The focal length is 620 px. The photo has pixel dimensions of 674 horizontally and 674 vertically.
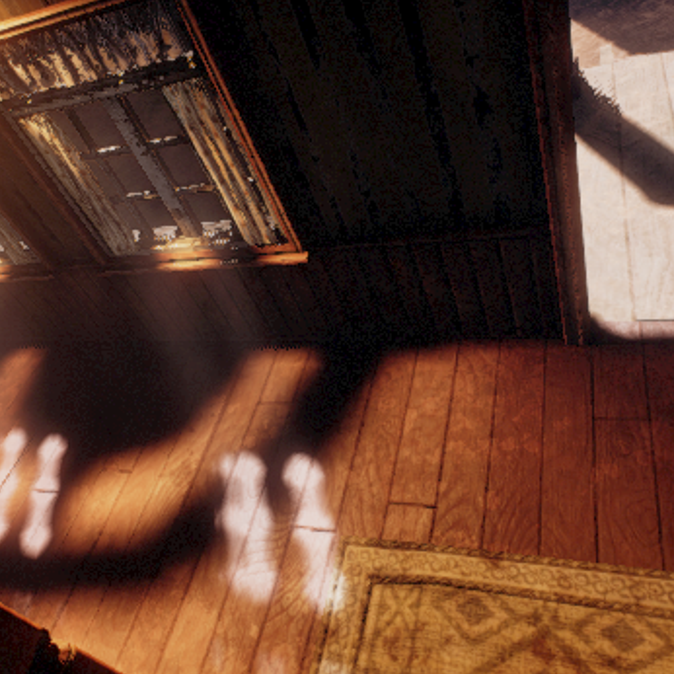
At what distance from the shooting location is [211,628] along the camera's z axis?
323cm

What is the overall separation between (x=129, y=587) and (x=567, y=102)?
3.28m

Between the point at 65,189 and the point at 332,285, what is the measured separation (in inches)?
69.1

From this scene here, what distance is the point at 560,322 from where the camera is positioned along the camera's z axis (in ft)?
11.8

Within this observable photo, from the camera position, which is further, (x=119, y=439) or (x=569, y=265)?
(x=119, y=439)

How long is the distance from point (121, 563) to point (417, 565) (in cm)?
171

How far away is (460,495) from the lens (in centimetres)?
328

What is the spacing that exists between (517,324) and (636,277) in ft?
2.60

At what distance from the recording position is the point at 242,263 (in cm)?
371

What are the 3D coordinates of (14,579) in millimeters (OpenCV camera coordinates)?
(-1938, 1433, 3791)

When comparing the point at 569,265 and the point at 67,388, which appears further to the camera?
the point at 67,388

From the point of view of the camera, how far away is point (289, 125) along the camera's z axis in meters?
3.01

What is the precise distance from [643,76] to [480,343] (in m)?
2.99

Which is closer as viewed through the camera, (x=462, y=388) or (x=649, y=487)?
(x=649, y=487)

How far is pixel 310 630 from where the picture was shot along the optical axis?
3.08 metres

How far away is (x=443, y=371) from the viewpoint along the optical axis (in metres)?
3.81

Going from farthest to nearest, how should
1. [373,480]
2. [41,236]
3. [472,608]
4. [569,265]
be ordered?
[41,236] > [373,480] > [569,265] > [472,608]

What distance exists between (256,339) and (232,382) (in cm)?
38

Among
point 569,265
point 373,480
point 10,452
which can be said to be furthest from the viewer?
point 10,452

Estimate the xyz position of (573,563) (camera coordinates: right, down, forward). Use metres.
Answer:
(1.03, 0.98, 2.90)

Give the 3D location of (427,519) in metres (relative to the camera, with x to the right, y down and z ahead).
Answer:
(0.44, 0.89, 3.25)

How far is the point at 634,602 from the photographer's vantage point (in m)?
2.74

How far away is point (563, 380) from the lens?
352 cm
